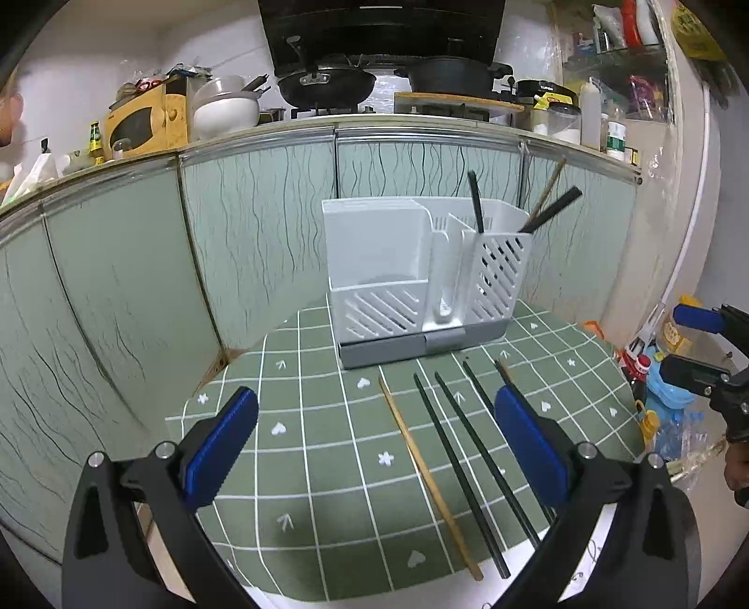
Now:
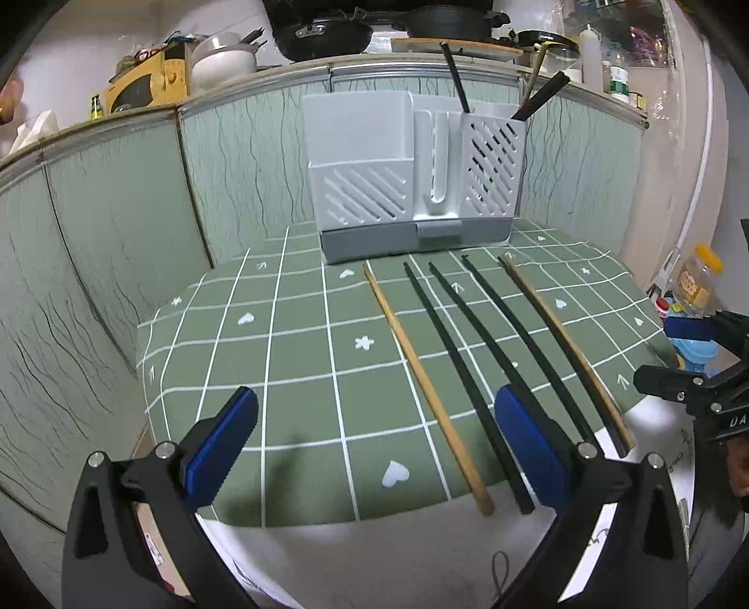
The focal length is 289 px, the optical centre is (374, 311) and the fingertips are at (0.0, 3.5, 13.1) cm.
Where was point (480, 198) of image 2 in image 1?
[483, 308]
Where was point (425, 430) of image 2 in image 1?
[436, 527]
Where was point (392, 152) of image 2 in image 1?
[406, 267]
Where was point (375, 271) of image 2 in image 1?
[388, 382]
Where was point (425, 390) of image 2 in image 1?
[434, 497]
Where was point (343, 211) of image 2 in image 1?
[360, 327]
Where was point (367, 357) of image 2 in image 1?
[389, 471]
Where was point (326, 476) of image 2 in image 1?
[367, 563]
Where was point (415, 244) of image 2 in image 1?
[423, 351]
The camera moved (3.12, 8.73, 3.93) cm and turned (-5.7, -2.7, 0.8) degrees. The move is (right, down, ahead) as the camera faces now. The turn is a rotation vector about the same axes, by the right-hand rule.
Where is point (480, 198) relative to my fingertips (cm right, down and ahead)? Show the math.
Match in image 1: (483, 308)
Lens distortion: too large to triangulate
Depth by eye ≈ 29.5 cm
Right of the camera ≈ 12.0 cm
Down from the camera ≈ -12.8 cm
Offset = (right, down, depth) - fingertips = (12.0, -12.8, 29.5) - (0.0, 3.5, 13.1) = (12.0, -16.3, 16.4) cm
Between the fingers? no
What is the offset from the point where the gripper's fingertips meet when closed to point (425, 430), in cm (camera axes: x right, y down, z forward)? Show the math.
Match in image 1: (436, 527)
Lens distortion: too large to triangulate
Depth by eye ≈ 15.7 cm
Right of the camera ≈ 3.0 cm
Down from the camera ≈ 7.0 cm
Offset = (right, down, depth) - fingertips = (3.0, 7.0, 15.7) - (0.0, 3.5, 13.1) = (3.0, 3.5, 2.6) cm
Between the fingers? no
